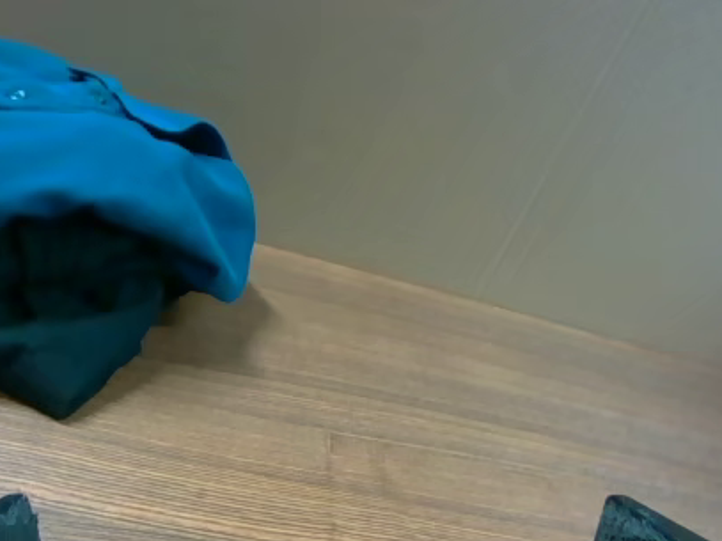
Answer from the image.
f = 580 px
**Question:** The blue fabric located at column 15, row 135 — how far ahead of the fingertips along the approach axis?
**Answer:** 26.0 centimeters ahead.

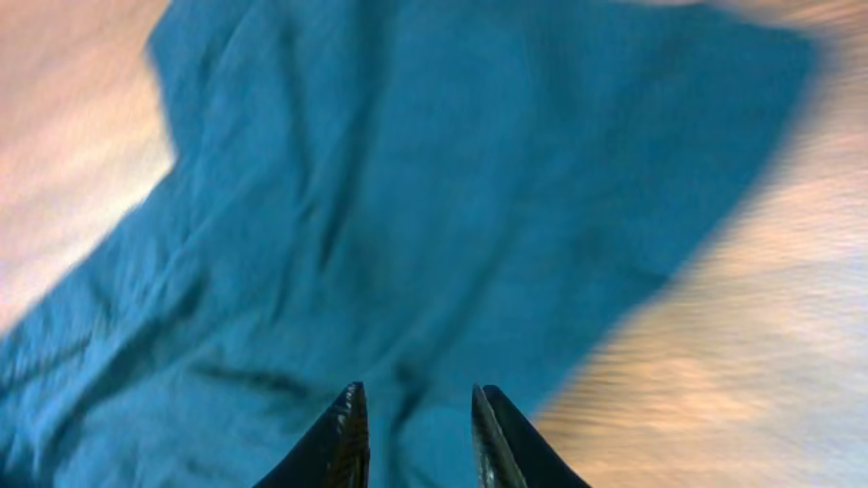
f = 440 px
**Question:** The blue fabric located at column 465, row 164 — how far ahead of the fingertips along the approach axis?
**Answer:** 12.5 centimeters ahead.

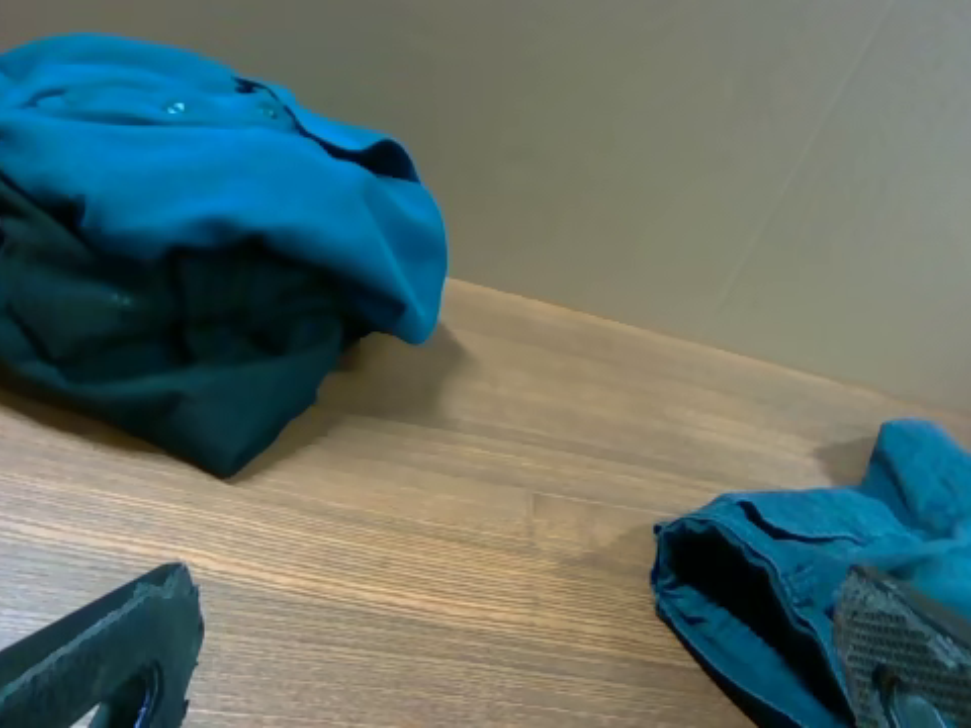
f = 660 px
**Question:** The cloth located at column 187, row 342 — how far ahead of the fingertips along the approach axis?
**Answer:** 22.4 centimeters ahead.

